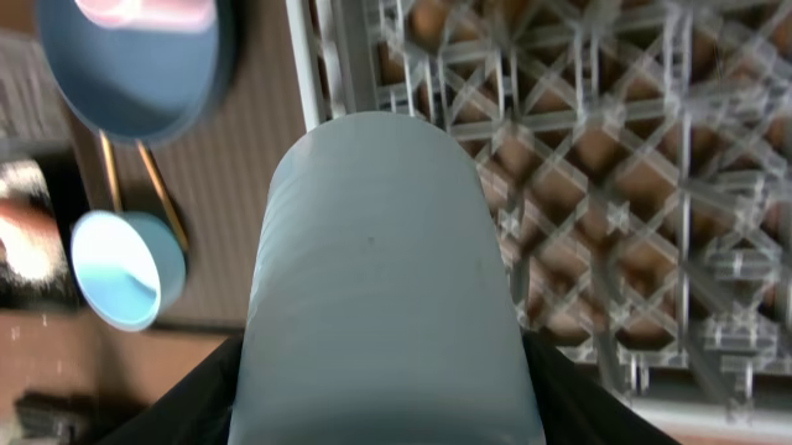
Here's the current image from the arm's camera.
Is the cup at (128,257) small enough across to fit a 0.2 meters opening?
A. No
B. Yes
B
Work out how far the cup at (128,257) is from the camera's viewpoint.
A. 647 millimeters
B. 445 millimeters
B
